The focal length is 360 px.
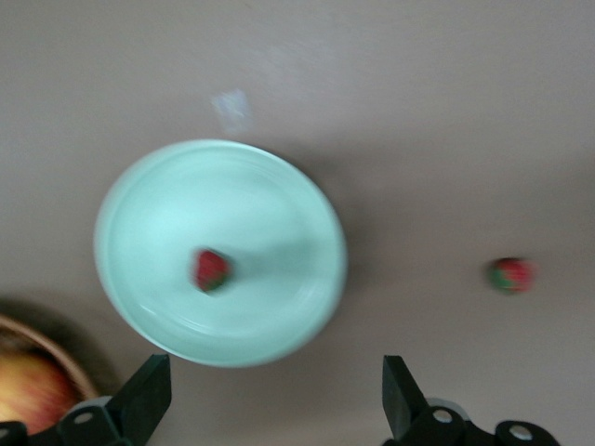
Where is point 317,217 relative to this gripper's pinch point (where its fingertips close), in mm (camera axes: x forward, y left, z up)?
(133, -24, 70)

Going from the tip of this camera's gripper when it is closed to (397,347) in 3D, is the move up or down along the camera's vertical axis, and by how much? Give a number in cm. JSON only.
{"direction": "down", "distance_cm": 5.7}

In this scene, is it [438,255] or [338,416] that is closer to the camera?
[438,255]

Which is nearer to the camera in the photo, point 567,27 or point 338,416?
point 567,27

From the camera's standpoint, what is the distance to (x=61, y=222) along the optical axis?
309 millimetres

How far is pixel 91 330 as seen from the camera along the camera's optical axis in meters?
0.34

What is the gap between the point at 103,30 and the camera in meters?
0.27

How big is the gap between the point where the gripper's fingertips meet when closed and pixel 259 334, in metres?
0.17

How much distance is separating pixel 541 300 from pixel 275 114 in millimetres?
302

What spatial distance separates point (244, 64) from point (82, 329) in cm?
28.4

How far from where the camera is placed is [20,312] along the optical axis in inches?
13.12

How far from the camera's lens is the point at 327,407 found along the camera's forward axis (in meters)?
0.37

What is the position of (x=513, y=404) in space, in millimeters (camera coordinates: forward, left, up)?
(378, -226, -188)

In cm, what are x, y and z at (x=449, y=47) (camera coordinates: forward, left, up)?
(27.6, -11.5, 13.8)

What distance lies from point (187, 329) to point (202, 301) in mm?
30

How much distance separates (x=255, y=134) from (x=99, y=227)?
0.514 ft

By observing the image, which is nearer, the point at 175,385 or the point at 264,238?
the point at 264,238

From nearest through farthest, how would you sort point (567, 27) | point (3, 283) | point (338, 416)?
point (567, 27)
point (3, 283)
point (338, 416)

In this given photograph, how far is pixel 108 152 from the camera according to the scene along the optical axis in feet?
0.96

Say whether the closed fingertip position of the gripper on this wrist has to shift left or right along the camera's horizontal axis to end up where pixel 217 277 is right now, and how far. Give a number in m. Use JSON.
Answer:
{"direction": "left", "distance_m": 0.059}

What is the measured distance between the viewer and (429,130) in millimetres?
294

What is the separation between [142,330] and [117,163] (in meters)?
0.14

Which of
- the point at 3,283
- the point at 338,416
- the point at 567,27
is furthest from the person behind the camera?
the point at 338,416

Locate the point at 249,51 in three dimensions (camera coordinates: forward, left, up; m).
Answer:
(0.274, 0.039, 0.134)

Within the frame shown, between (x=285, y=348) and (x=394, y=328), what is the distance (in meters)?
0.11

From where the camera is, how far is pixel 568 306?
1.129 ft

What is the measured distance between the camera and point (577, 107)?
0.29 m
